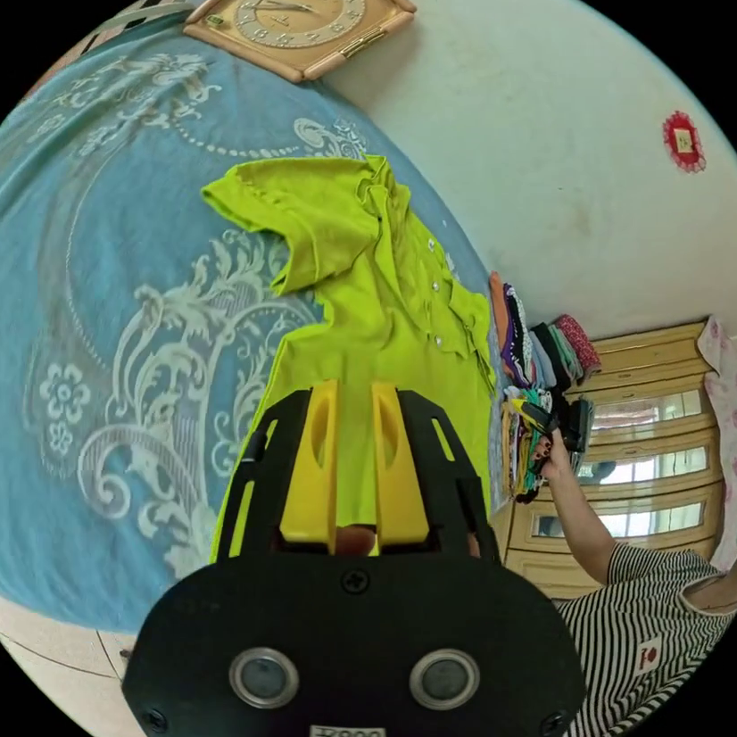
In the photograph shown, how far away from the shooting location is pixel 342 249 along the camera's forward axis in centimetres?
30.9

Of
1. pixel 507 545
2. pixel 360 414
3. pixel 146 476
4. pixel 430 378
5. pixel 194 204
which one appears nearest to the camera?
pixel 146 476

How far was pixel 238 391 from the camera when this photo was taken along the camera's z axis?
8.56 inches

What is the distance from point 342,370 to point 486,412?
61.2 centimetres

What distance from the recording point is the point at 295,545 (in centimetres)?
5.6

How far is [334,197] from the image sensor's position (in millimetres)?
377

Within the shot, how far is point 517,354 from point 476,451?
0.62 meters

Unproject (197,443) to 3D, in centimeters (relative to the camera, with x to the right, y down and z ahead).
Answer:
(-14.6, 6.2, 17.7)

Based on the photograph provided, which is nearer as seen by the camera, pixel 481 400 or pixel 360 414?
pixel 360 414

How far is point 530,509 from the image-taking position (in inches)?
65.27

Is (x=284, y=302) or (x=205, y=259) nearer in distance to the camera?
(x=205, y=259)

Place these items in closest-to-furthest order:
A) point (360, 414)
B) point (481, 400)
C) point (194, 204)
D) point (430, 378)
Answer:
point (194, 204) < point (360, 414) < point (430, 378) < point (481, 400)

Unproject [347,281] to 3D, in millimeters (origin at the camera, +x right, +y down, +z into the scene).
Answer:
(-27, -118, 328)

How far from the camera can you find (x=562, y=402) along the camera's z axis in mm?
1219

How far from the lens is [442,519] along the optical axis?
0.203ft

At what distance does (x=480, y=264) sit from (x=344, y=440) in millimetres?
1141

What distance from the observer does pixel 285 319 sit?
10.79 inches

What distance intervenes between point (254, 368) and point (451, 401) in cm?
44.7

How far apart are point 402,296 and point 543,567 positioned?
2.44 metres

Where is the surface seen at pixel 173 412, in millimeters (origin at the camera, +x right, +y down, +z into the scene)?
(-162, 33, 167)

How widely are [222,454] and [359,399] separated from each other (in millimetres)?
187

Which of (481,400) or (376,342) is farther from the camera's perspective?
(481,400)

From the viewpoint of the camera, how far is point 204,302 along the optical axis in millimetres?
206
